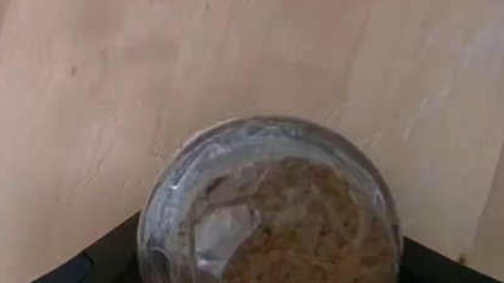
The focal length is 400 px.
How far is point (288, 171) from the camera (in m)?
0.064
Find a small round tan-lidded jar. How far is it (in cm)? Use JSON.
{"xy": [270, 236], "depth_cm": 6.2}
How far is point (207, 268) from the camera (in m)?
0.063
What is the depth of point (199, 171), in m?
0.070
